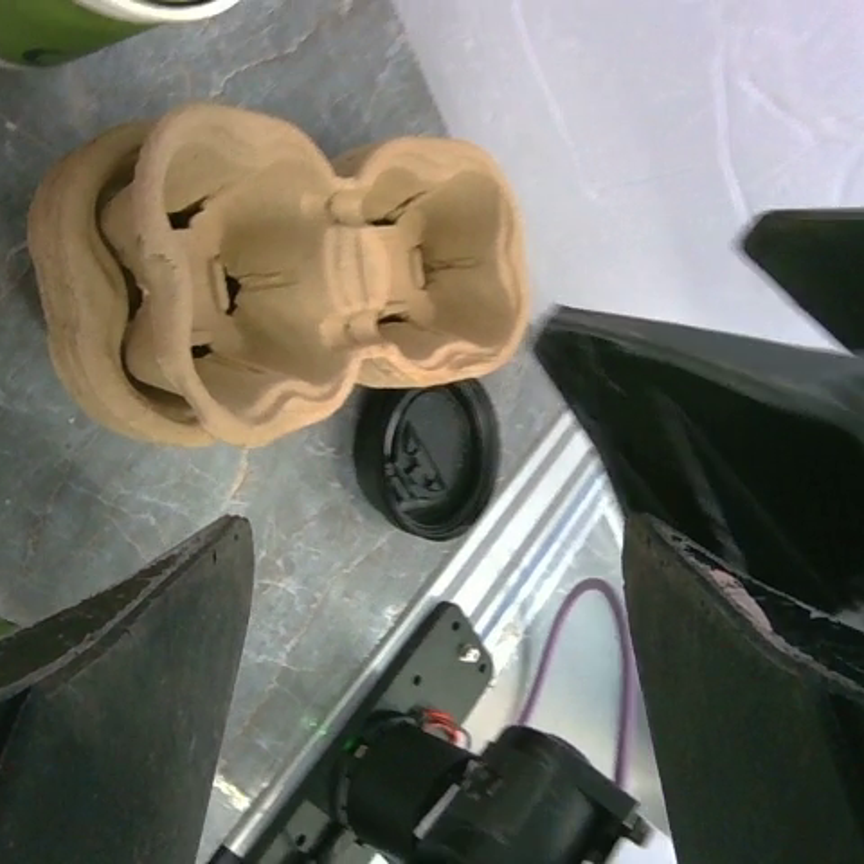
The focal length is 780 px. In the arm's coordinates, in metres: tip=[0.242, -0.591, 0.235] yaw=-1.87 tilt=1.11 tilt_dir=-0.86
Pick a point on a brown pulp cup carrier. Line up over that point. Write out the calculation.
Brown pulp cup carrier: pixel (265, 274)
Where the gripper would land: (31, 477)
Gap right in the picture ≈ 0.063 m
Gap up in the picture ≈ 0.077 m
Picture right, in the arm's axes = (cos(yaw), sin(yaw)) = (cos(-1.87), sin(-1.87)) = (-0.295, -0.956)
Picture up, in the arm's axes = (-sin(yaw), cos(yaw)) = (0.956, -0.295)
Move = gap right * picture right + gap up * picture up = 0.063 * (-0.295, -0.956) + 0.077 * (0.956, -0.295) = (0.055, -0.083) m
Target = tip + move = (0.242, -0.591) + (0.055, -0.083) = (0.297, -0.674) m
Length of the move = sqrt(0.055^2 + (-0.083)^2) = 0.100 m
Lined up before moving (within 0.02 m)? 0.100 >= 0.02, so no
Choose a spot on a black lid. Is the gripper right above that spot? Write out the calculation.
Black lid: pixel (429, 441)
Where the gripper would land: (31, 477)
Gap right in the picture ≈ 0.196 m
Gap up in the picture ≈ 0.009 m
Picture right, in the arm's axes = (cos(yaw), sin(yaw)) = (cos(-1.87), sin(-1.87)) = (-0.295, -0.956)
Picture up, in the arm's axes = (-sin(yaw), cos(yaw)) = (0.956, -0.295)
Move = gap right * picture right + gap up * picture up = 0.196 * (-0.295, -0.956) + 0.009 * (0.956, -0.295) = (-0.049, -0.190) m
Target = tip + move = (0.242, -0.591) + (-0.049, -0.190) = (0.193, -0.781) m
Length of the move = sqrt((-0.049)^2 + (-0.190)^2) = 0.196 m
Lined up (within 0.02 m)? 0.196 >= 0.02, so no
